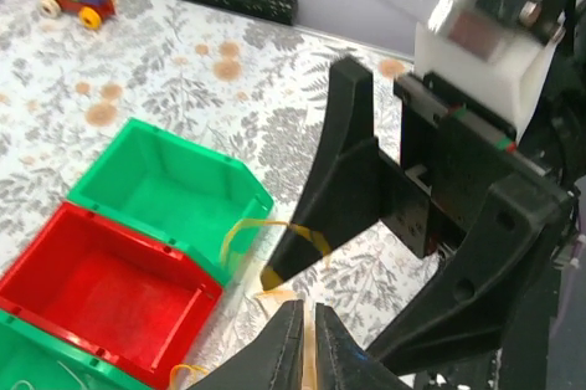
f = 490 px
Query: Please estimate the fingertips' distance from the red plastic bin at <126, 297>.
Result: roughly 0.433 metres
